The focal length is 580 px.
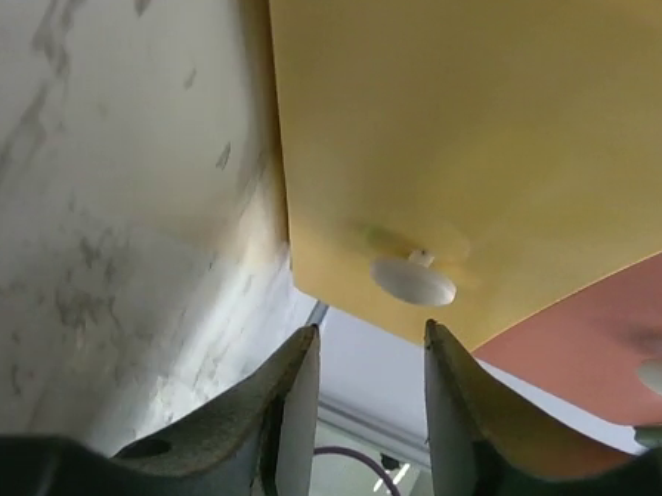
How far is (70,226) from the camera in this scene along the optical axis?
0.218 ft

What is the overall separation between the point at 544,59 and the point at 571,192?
2.8 cm

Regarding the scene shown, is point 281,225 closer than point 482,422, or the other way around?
point 482,422

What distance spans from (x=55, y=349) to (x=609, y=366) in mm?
144

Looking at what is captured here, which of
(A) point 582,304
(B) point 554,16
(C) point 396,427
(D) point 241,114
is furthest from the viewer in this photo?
(C) point 396,427

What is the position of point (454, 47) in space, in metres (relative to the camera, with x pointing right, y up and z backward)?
(0.015, 0.025, -0.072)

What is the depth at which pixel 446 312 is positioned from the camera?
0.163 meters

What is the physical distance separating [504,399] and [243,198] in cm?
7.1

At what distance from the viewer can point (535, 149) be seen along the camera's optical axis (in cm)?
8.2

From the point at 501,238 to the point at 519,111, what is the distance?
0.128ft

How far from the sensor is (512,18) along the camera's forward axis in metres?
0.063

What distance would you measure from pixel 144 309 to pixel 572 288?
8.4 cm

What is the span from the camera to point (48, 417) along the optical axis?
8.2cm

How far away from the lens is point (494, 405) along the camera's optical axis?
89 millimetres

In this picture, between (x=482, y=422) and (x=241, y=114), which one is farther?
(x=241, y=114)

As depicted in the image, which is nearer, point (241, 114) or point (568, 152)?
point (568, 152)

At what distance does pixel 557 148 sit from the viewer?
0.261 ft

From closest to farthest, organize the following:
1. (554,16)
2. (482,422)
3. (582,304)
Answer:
1. (554,16)
2. (482,422)
3. (582,304)

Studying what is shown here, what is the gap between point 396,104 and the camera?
8.7 centimetres

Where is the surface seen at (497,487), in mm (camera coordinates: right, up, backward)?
(17, -24, -56)

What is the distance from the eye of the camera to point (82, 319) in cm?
7.9

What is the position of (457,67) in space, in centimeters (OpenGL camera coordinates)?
(1.6, 2.3, -7.5)
